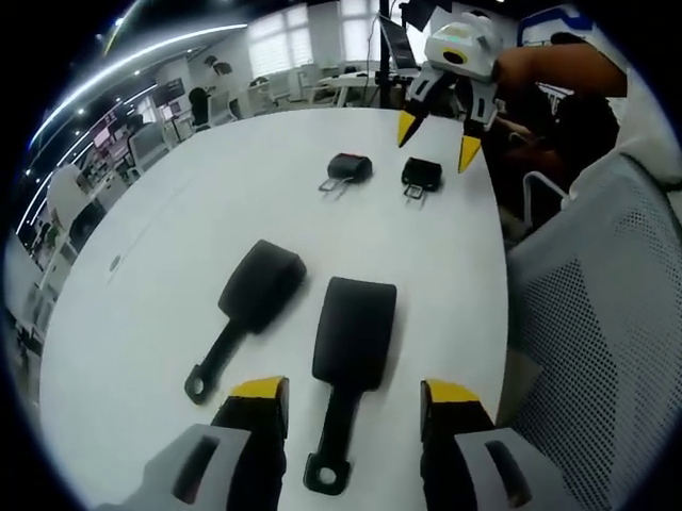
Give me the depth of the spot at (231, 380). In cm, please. 14.9cm.
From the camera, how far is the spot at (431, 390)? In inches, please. 3.5in.
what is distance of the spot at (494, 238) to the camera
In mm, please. 224mm.
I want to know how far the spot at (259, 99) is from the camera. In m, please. 2.377m.
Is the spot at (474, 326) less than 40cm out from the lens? Yes.
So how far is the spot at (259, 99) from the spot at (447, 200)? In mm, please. 3502mm.
